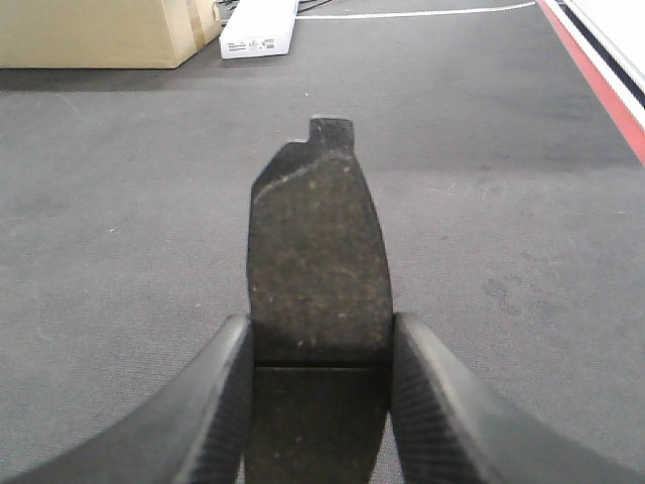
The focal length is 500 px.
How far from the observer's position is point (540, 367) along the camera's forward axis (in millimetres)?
382

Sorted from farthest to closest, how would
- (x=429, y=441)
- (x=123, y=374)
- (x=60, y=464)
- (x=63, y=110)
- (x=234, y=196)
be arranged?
1. (x=63, y=110)
2. (x=234, y=196)
3. (x=123, y=374)
4. (x=429, y=441)
5. (x=60, y=464)

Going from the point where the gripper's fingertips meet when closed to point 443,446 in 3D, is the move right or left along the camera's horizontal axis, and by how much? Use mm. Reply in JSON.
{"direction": "right", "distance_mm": 19}

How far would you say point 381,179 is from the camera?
61.7 cm

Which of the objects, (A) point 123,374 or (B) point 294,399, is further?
(A) point 123,374

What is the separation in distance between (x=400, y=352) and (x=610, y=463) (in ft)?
0.158

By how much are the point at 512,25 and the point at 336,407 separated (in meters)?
1.108

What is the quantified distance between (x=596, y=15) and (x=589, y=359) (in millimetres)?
801

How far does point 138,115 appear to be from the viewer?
846mm

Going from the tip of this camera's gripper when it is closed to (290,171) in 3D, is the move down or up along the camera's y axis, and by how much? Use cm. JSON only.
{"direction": "up", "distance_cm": 4.3}

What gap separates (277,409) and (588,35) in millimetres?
1074

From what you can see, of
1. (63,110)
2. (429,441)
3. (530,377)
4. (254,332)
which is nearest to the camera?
(429,441)

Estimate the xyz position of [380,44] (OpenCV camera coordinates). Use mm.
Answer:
(119, -377, 1037)

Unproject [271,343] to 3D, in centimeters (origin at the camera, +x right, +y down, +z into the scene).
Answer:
(-1.2, 2.8, 12.1)

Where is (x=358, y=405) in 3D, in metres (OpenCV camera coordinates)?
(0.009, 0.045, 0.125)

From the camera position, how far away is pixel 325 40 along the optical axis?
109.3 centimetres

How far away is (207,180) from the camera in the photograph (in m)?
0.650

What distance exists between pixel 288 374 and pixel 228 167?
57.6 centimetres

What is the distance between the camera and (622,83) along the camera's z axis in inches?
31.27

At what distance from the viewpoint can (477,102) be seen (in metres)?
0.775

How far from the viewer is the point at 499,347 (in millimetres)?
400

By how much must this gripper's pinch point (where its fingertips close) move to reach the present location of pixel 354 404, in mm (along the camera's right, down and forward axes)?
(8, 15, 5)

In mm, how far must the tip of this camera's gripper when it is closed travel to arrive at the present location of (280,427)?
24

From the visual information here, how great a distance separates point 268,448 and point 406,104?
2.373 ft

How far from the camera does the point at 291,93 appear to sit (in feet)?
2.848

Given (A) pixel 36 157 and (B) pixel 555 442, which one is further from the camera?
(A) pixel 36 157

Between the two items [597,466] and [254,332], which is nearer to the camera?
[597,466]
